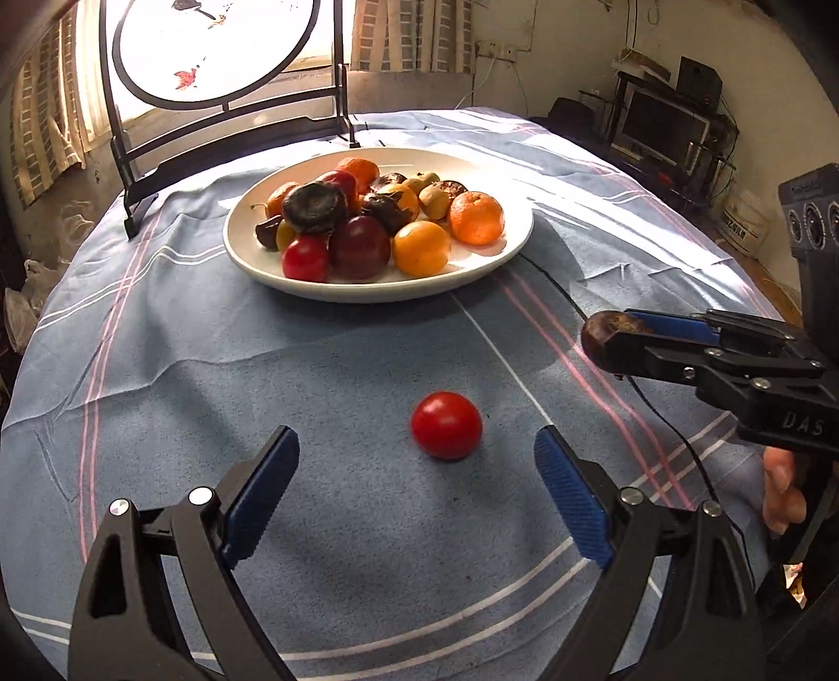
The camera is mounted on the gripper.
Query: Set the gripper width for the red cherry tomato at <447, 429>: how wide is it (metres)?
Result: 0.032
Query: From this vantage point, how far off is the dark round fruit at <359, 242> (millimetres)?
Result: 194
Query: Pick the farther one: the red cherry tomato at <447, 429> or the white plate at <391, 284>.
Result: white plate
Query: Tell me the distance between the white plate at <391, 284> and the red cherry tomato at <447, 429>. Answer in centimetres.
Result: 8.1
